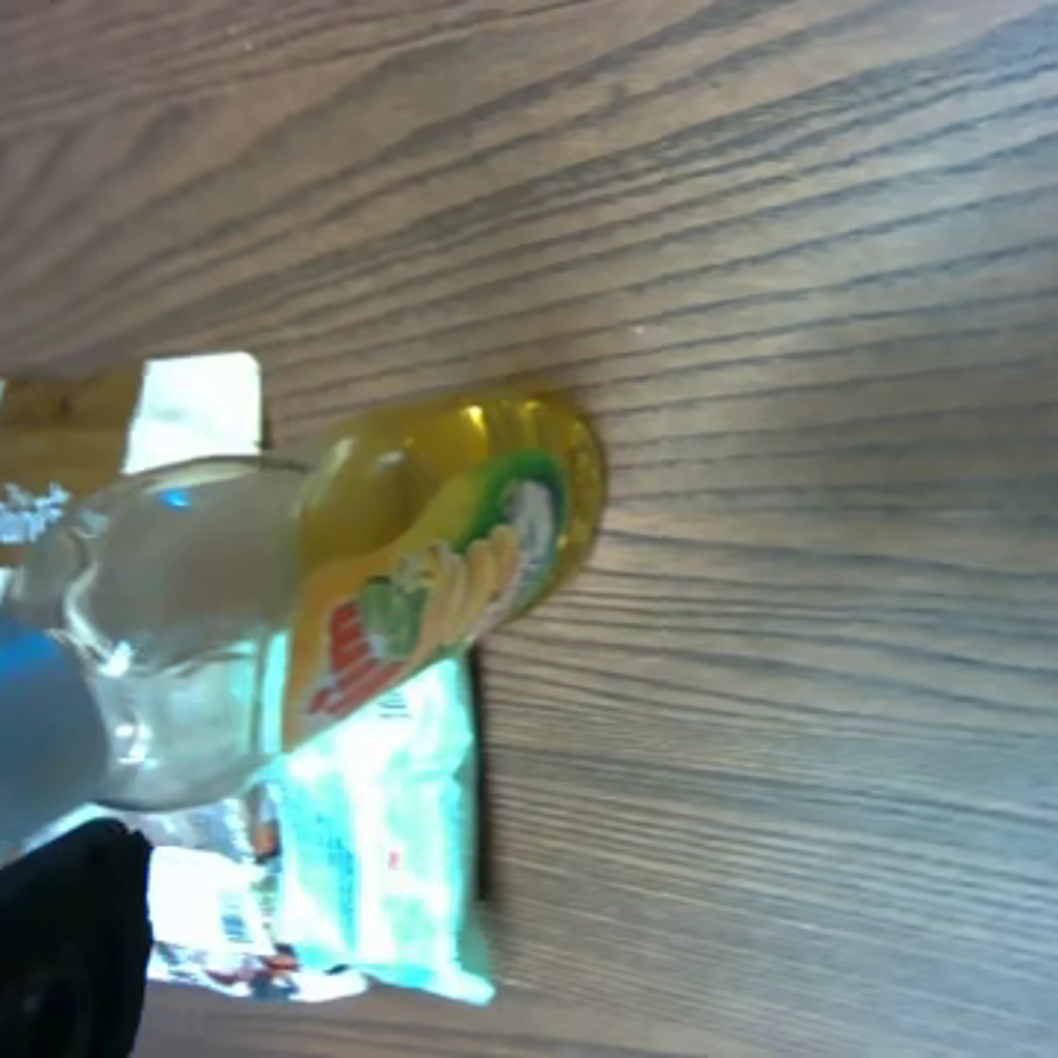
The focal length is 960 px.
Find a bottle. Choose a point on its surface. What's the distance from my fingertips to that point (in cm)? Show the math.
Where the fingertips would meet: pixel (650, 875), depth ≈ 9.5 cm
Bottle: pixel (254, 586), depth ≈ 15.3 cm
Ahead = object depth − fingertip depth = 15.3 − 9.5 = 5.8 cm
Right of the fingertips ≈ -6.4 cm
Down from the fingertips ≈ -2.5 cm
Distance = √(ahead² + right² + down²) = √(5.8² + (-6.4)² + (-2.5)²) = 9.0 cm
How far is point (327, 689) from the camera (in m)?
0.165
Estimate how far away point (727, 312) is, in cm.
22.4
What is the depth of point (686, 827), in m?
0.267
